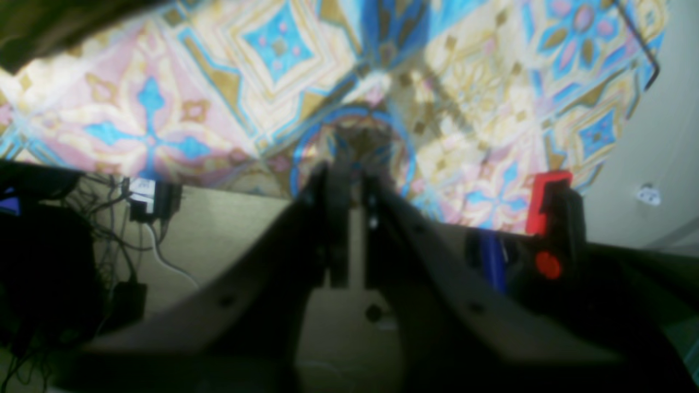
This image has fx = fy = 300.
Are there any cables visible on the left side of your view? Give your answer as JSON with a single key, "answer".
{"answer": "yes"}
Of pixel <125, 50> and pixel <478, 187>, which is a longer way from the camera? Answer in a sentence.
I think pixel <478, 187>.
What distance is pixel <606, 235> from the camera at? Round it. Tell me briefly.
Close to 28 centimeters.
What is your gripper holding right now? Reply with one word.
Nothing
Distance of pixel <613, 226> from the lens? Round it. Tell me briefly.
27 centimeters from the camera.
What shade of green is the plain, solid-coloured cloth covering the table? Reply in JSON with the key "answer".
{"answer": "The covering isn't plain green; it has a tile-like pattern in blue, pink, yellow and white."}
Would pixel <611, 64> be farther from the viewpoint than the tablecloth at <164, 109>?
yep
